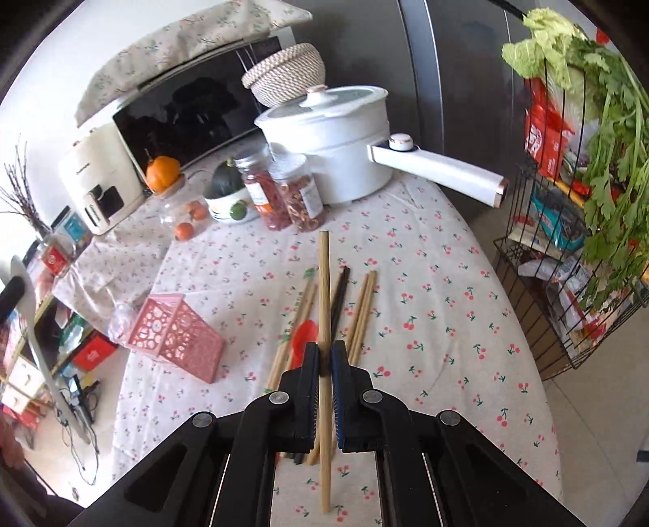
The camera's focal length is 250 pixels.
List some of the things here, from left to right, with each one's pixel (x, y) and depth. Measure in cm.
1. orange pumpkin: [162, 172]; 38.2 cm
2. pink plastic basket: [166, 315]; 28.2 cm
3. glass jar: [185, 213]; 48.8 cm
4. white bowl: [220, 209]; 42.7 cm
5. glass jar: [252, 163]; 32.8 cm
6. glass jar: [292, 176]; 32.3 cm
7. red spoon: [307, 332]; 28.5 cm
8. white cooking pot: [343, 132]; 30.8 cm

